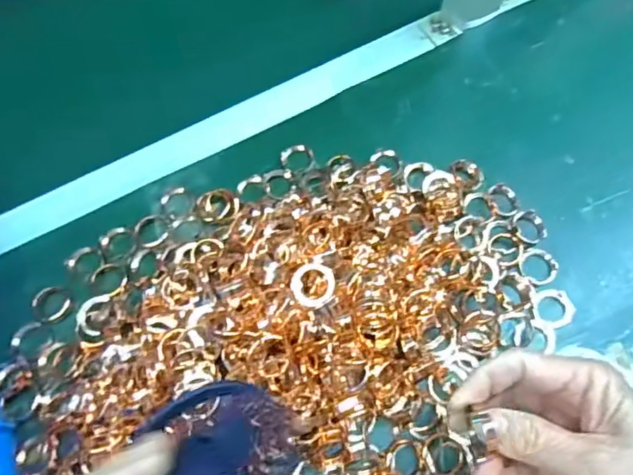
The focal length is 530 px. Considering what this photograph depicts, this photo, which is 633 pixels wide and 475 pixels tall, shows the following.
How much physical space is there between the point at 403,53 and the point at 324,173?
0.531 ft

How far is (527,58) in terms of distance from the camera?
0.470 metres

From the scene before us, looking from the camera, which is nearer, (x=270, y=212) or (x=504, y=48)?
(x=270, y=212)

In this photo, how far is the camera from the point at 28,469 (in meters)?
0.377

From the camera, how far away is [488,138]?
44.2 centimetres

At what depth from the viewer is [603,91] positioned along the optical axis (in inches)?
17.55

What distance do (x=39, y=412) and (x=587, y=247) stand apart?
0.418m

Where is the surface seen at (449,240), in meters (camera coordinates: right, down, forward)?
(0.102, 0.002, 0.396)

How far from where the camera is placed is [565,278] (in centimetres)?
39.2

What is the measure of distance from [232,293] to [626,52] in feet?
1.347

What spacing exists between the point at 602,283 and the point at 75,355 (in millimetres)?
393

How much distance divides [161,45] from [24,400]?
0.672 metres

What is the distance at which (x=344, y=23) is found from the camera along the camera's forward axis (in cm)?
93.9

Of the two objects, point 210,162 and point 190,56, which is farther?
point 190,56

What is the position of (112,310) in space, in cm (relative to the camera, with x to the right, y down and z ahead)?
(-14.8, 5.3, 40.8)

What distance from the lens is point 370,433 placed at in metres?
0.360

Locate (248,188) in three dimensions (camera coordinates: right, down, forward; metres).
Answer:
(-0.056, -0.042, 0.449)

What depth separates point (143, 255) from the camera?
43.4cm

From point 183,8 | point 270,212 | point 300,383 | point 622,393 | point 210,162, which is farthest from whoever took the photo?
point 183,8

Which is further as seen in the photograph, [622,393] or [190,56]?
[190,56]

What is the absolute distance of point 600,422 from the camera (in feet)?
0.845

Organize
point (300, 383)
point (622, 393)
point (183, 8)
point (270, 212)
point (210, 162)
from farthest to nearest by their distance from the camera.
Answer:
point (183, 8) → point (210, 162) → point (270, 212) → point (300, 383) → point (622, 393)

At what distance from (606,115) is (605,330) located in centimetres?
19.0
